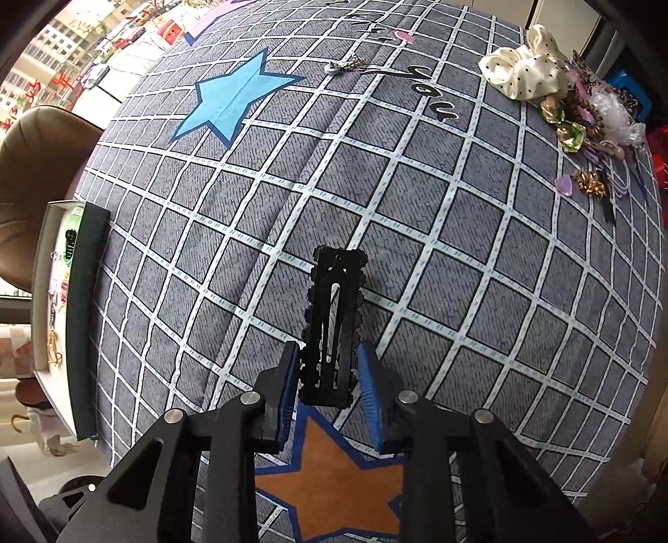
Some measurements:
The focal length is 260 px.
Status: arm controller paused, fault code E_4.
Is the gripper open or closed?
Partly open
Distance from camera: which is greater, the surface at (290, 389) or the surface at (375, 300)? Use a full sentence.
Of the surface at (290, 389) and the surface at (375, 300), the one farther from the camera is the surface at (375, 300).
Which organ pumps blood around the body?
The heart pumps blood around the body.
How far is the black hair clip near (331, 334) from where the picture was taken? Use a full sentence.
The black hair clip near (331, 334) appears at a camera distance of 12.5 centimeters.
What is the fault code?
The fault code is E_4.
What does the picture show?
A black gripper reaches toward a dark hair clip on a grey checked cloth with star shapes, with a box on the left and a pile of hair accessories at the upper right.
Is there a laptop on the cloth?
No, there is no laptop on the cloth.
